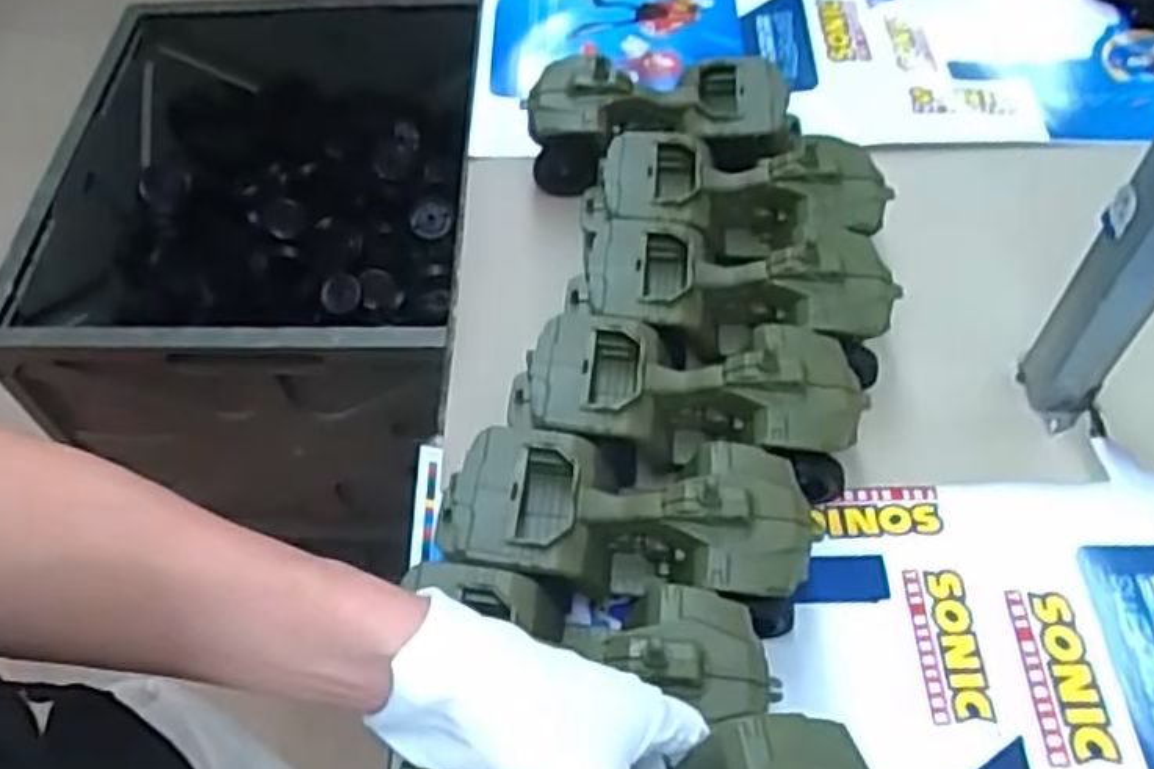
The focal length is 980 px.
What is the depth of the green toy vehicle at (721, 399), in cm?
54.9
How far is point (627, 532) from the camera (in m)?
0.469
